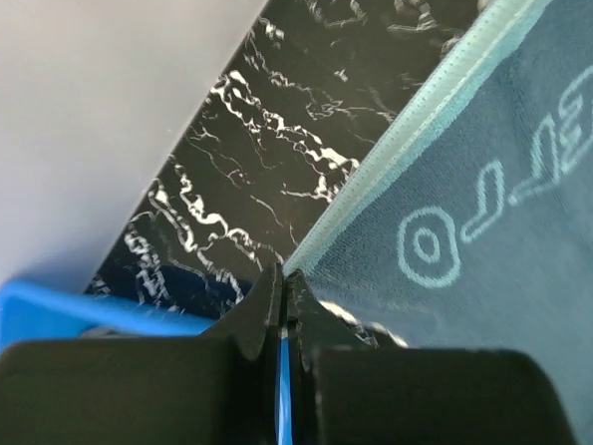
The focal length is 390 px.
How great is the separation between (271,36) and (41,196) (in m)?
0.303

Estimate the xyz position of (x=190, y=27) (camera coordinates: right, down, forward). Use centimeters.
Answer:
(-10.8, -19.9, 39.7)

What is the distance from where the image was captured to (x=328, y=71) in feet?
1.329

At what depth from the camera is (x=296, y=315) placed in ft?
0.313

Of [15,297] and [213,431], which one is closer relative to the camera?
[213,431]

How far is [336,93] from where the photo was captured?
40.1 cm

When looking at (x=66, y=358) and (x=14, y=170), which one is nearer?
(x=66, y=358)

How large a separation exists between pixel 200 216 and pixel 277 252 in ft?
0.374

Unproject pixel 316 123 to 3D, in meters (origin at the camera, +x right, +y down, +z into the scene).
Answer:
(0.021, -0.104, 0.409)

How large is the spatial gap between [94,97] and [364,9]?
280mm

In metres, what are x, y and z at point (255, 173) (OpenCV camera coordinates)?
(-0.046, -0.055, 0.439)

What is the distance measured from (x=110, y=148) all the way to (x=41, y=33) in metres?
0.140

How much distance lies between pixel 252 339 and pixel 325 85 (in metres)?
0.369

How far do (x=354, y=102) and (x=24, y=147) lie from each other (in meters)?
0.317

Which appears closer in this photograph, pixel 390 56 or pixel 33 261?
pixel 390 56

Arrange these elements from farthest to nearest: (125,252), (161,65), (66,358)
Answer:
(125,252) → (161,65) → (66,358)

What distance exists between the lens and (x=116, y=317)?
35.2 centimetres

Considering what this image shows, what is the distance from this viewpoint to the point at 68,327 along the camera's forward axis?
502 mm

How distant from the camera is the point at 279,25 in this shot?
0.432 m

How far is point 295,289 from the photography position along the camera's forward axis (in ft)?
0.379

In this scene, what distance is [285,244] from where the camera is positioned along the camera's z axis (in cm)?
42.1

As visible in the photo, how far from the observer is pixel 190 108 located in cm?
47.2

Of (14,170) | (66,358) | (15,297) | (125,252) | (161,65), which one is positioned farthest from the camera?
(125,252)
